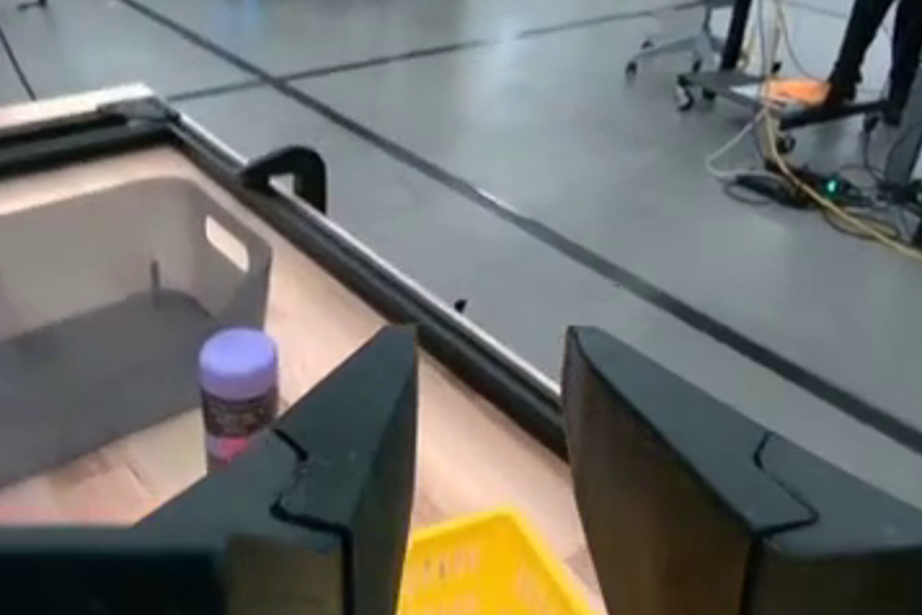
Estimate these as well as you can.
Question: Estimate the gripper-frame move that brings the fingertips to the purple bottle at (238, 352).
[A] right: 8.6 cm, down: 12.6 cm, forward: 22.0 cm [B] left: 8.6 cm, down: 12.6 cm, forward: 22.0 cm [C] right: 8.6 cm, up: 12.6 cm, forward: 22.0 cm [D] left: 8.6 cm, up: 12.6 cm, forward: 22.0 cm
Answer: B

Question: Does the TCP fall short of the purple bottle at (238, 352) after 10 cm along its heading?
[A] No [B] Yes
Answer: B

